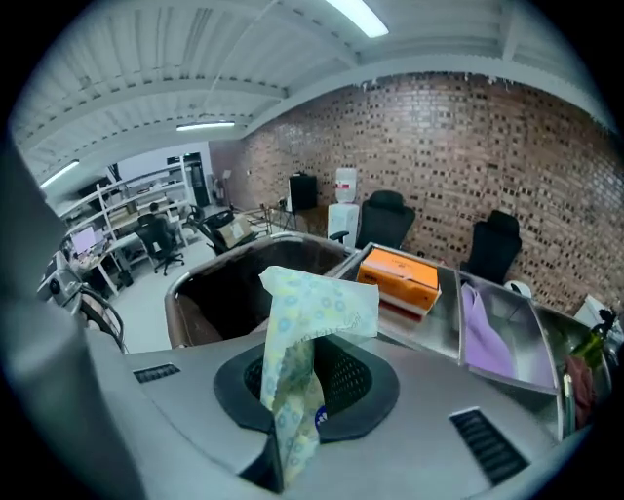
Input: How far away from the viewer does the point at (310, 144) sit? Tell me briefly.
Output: About 2.91 meters.
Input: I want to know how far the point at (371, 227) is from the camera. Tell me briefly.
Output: Roughly 1.72 meters from the viewpoint.
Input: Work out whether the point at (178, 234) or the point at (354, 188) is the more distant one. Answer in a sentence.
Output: That would be the point at (178, 234).
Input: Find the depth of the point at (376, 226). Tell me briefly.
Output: 1.67 meters, roughly.
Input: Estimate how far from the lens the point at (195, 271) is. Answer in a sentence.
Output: The point at (195, 271) sits about 0.37 meters away.
